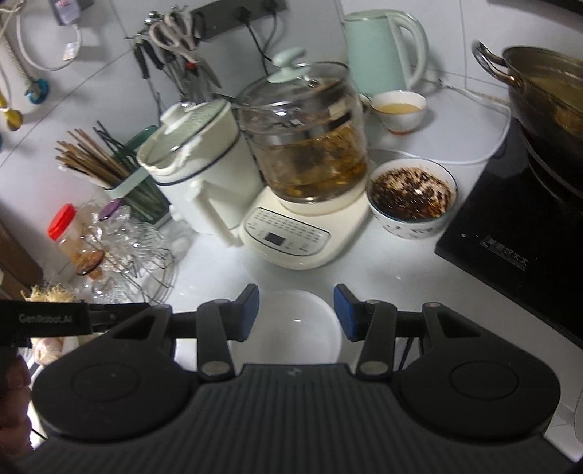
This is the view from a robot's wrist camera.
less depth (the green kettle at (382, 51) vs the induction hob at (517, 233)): induction hob
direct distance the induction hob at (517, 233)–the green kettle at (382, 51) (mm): 449
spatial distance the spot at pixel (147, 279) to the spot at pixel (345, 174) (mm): 352
